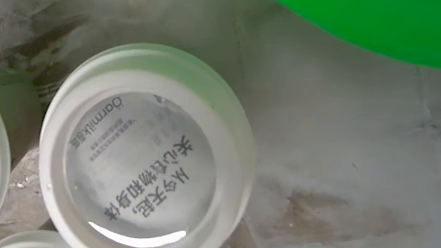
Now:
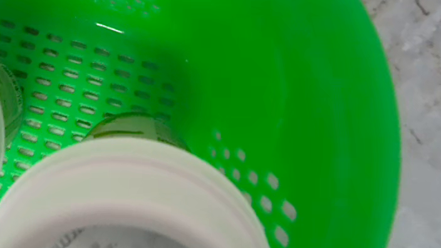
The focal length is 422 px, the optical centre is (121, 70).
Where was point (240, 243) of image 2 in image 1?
moved
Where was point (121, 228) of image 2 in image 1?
moved
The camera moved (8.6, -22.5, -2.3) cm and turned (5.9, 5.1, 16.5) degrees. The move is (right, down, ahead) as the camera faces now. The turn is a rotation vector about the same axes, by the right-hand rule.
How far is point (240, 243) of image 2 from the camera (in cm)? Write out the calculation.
In image 1: it moved, so can't triangulate
Depth by eye ≈ 8.8 cm
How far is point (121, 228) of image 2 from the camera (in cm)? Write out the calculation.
In image 1: it moved, so can't triangulate
Depth by eye ≈ 9.0 cm
